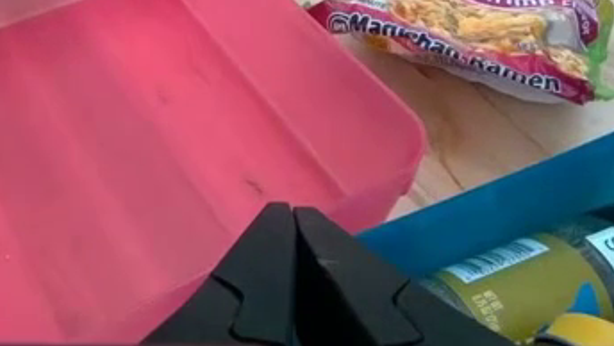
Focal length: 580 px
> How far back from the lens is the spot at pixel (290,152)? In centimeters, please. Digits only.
28.7
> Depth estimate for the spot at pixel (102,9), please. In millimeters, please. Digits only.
345
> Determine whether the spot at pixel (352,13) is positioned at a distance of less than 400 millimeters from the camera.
Yep
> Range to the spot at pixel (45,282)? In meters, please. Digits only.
0.238
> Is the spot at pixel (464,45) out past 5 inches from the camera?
Yep
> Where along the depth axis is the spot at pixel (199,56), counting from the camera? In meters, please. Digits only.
0.325
